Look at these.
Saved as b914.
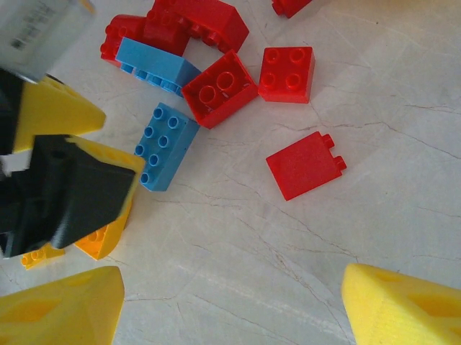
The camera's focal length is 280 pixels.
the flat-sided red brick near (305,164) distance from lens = 17.8 cm.
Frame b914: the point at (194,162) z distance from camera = 22.6 cm.
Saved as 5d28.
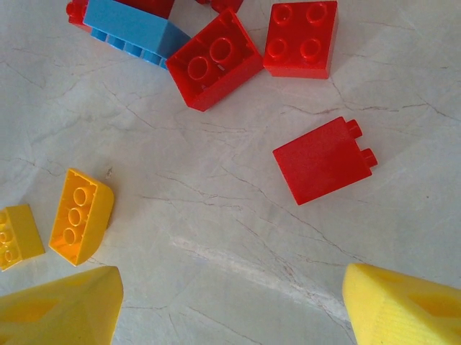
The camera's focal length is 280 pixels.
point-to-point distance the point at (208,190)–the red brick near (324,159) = 7.6 cm.
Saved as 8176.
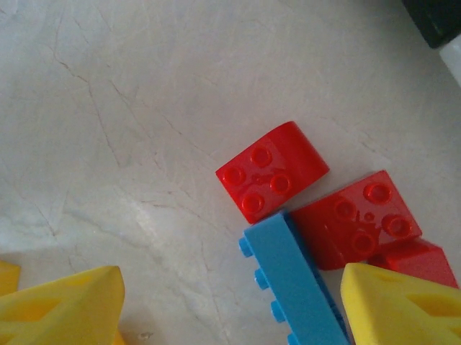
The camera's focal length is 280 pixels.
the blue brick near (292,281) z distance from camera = 11.8 cm.
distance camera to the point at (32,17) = 19.6 cm.
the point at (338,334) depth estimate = 11.4 cm.
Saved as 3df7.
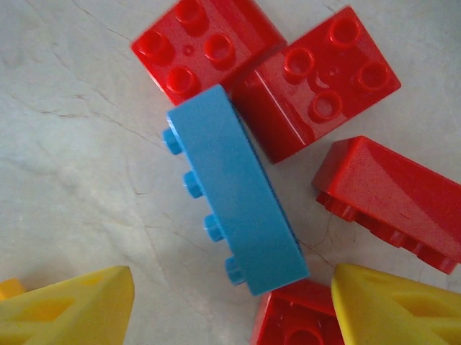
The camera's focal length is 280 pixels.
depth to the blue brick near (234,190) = 8.5 cm.
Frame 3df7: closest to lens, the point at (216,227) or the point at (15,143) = The point at (216,227).
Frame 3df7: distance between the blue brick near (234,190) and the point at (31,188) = 10.2 cm.
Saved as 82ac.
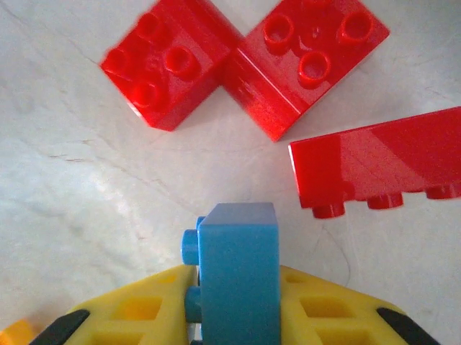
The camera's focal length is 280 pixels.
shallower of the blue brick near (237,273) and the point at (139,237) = The blue brick near (237,273).
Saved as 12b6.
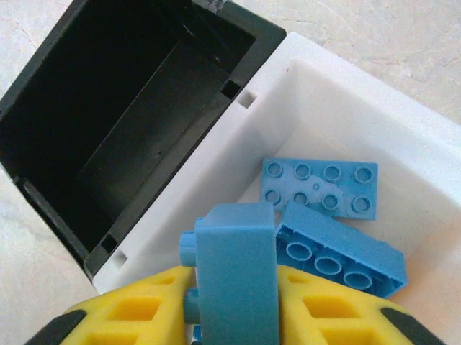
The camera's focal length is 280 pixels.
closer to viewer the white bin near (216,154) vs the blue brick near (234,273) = The blue brick.
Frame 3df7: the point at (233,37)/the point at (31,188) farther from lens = The point at (31,188).
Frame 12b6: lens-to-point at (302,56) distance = 11.6 cm.
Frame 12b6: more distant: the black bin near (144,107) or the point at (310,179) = The black bin near (144,107).
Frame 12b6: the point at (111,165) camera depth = 23.0 cm.
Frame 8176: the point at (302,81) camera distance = 15.0 cm.
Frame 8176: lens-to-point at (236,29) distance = 16.0 cm.
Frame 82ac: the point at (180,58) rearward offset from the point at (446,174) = 2.2 cm.
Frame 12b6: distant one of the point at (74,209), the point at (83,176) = The point at (83,176).
